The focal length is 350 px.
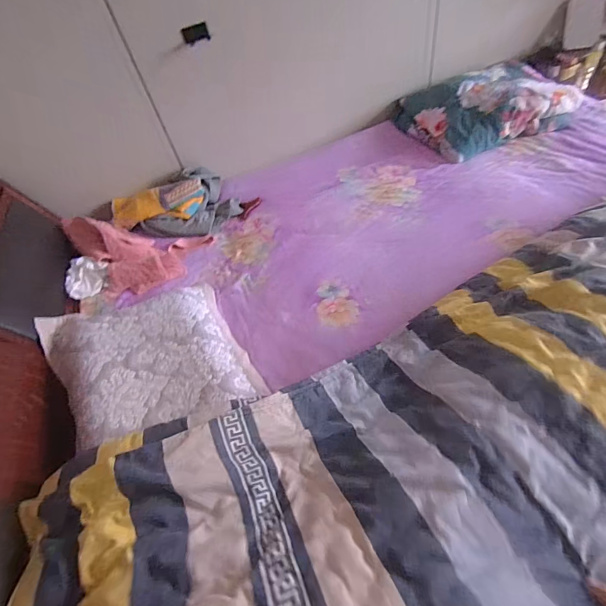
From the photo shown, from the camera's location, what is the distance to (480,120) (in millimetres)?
1336

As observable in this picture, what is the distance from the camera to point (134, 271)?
1.18m

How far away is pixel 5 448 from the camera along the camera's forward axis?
2.588 ft

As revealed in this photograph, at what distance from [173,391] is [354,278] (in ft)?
1.99

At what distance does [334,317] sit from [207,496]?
55.4 centimetres

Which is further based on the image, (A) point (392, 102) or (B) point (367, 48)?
(A) point (392, 102)

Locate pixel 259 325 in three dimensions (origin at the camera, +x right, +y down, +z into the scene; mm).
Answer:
(-126, 67, 1029)

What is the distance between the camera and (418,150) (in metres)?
1.44

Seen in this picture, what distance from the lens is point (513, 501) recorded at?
518 millimetres

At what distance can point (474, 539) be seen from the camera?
0.48 meters

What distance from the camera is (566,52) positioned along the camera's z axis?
1590mm

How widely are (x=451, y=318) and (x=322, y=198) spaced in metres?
0.76

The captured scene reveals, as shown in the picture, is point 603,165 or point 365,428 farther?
point 603,165

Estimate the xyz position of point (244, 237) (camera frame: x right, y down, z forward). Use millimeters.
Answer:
(-216, -242, 1307)

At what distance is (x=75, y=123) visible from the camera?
1.35 m

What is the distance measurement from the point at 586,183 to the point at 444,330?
0.88 meters

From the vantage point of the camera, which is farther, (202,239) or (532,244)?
(202,239)

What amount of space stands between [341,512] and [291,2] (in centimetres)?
161.9

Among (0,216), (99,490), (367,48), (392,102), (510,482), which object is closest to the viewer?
(510,482)

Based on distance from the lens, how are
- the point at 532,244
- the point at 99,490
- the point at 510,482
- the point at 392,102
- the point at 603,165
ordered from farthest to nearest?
the point at 392,102 → the point at 603,165 → the point at 532,244 → the point at 99,490 → the point at 510,482

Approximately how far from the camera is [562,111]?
52.67 inches

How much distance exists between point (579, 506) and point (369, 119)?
158.8cm

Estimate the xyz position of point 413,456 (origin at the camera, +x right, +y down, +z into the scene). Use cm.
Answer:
(18.7, 25.8, 59.2)
